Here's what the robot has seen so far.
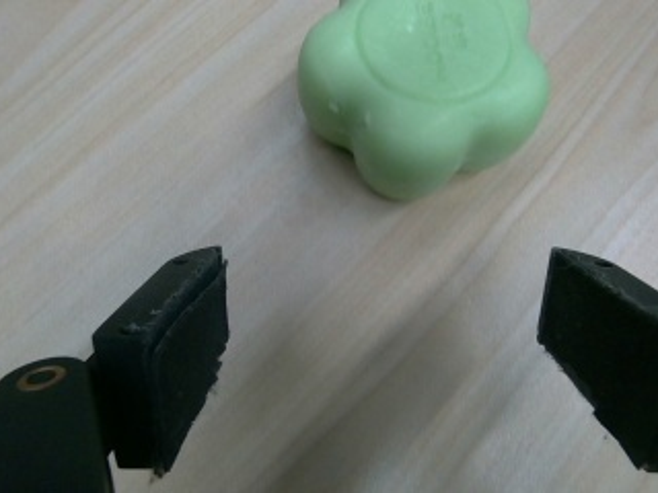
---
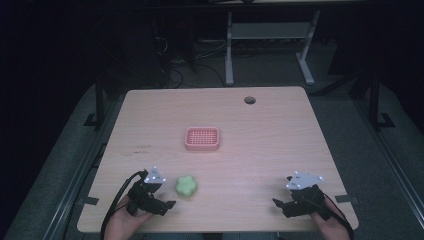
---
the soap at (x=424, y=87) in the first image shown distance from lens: 4.1 in
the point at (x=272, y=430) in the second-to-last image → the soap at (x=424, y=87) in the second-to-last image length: 3.8 in
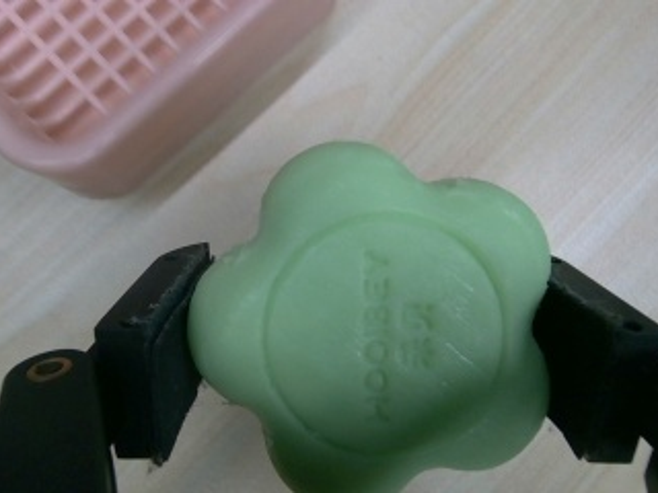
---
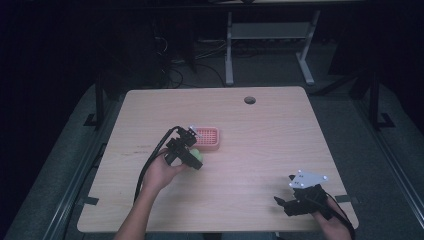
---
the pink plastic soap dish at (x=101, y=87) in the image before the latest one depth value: 5.2 in
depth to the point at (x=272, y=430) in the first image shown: 4.7 in
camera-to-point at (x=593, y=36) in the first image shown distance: 5.9 in
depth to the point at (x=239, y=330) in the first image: 5.0 in
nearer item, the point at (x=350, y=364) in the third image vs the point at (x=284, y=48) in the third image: The point at (x=350, y=364) in the third image
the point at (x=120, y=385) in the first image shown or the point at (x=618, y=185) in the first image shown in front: The point at (x=120, y=385) in the first image shown
